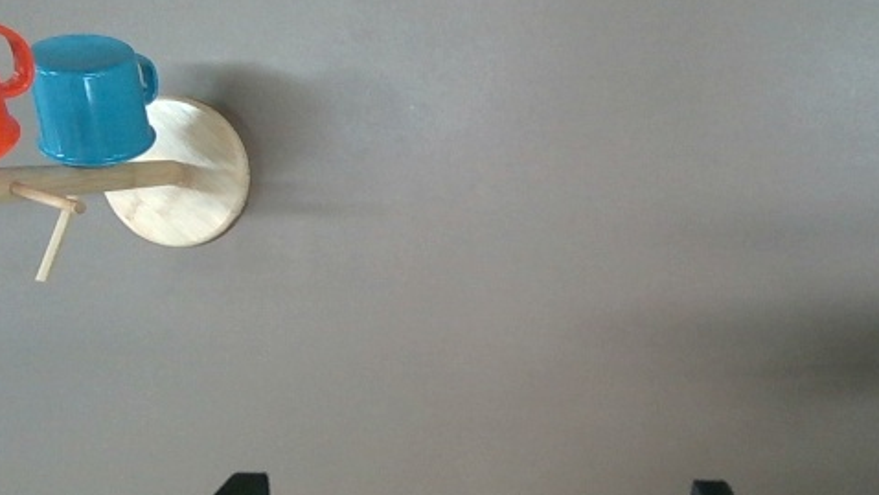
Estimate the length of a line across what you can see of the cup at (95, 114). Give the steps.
Real span ~ 8.6 cm
Edge pixels: (95, 35), (95, 164)
Apparent span = 164 - 35 = 129 px
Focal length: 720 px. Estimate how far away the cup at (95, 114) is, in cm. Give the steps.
Distance from the camera = focal length * real span / apparent span = 720 * 8.6 / 129 = 48.0 cm
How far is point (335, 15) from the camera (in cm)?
59.6
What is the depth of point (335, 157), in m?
0.615
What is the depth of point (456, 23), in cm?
59.3
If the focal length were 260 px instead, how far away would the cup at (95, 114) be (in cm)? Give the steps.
Distance from the camera = focal length * real span / apparent span = 260 * 8.6 / 129 = 17.3 cm
